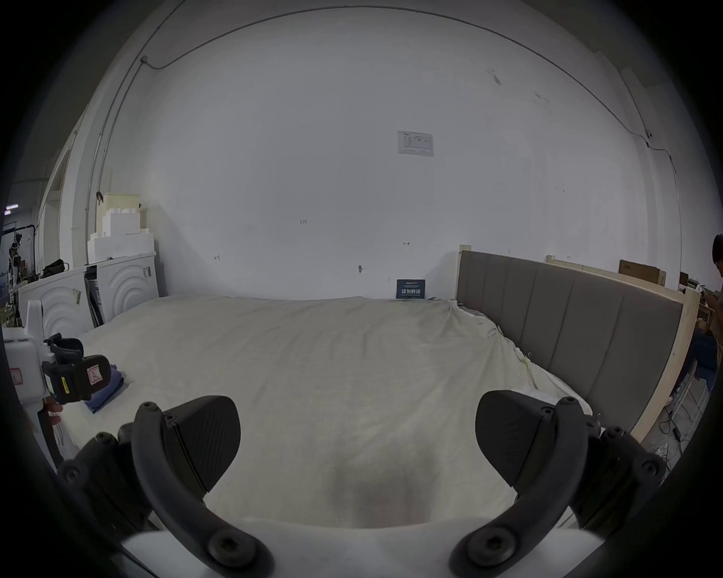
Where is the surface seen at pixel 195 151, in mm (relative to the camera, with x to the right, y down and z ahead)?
(-1237, -1027, 1049)

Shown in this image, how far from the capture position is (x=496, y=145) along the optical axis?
1.056 m

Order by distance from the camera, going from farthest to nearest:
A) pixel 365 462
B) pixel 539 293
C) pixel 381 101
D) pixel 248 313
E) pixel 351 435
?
1. pixel 381 101
2. pixel 248 313
3. pixel 539 293
4. pixel 351 435
5. pixel 365 462

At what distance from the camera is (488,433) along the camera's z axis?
0.069 meters

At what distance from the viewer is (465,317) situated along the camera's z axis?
0.858m

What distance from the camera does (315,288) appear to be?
1287mm

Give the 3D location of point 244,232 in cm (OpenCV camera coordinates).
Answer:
(-75.0, -36.5, 120.9)

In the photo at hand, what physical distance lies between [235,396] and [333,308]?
691 millimetres

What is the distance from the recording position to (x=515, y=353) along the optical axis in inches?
20.76

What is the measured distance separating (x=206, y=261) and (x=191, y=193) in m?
0.529

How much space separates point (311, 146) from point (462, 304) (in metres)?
1.267

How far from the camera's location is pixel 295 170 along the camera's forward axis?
3.687 ft

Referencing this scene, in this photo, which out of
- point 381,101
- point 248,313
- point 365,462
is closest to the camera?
point 365,462

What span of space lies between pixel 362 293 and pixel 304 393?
88.0cm

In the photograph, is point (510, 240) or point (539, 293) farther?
point (510, 240)

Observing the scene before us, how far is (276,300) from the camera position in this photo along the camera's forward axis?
1184mm

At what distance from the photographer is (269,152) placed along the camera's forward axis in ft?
3.572

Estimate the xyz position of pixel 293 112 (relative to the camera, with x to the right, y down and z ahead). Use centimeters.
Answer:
(-44.1, -113.9, 102.1)

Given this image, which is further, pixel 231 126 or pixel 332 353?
pixel 231 126

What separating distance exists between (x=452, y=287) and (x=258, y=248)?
1.243 metres

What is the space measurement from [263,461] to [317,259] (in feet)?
3.603

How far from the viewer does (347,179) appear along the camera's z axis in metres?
1.143

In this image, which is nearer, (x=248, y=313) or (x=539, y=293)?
(x=539, y=293)
